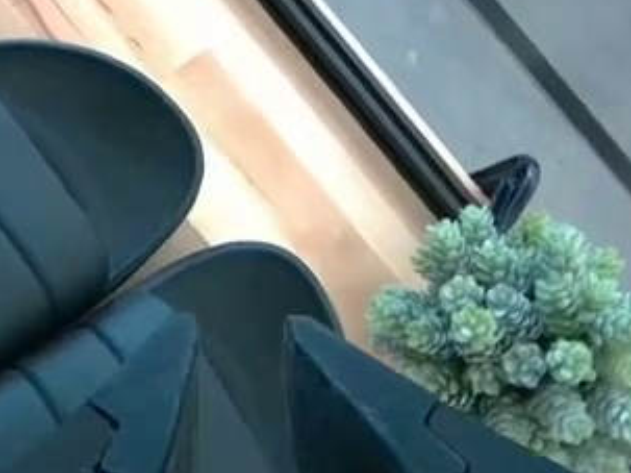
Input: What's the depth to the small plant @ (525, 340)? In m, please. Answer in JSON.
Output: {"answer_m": 0.333}
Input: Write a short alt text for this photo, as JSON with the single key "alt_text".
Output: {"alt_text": "A green succulent-like plant beside dark rounded objects on a light wooden surface, with dark gripper fingers at the bottom edge"}
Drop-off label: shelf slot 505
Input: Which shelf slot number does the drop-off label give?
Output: Slot 505
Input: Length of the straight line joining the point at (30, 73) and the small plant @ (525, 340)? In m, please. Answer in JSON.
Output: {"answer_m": 0.245}
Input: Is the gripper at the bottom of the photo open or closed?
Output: Open
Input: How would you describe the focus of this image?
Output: Slightly soft and blurry
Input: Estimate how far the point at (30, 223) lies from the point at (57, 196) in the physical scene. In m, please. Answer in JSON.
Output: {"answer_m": 0.012}
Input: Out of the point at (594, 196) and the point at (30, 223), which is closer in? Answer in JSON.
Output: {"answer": "point at (30, 223)"}
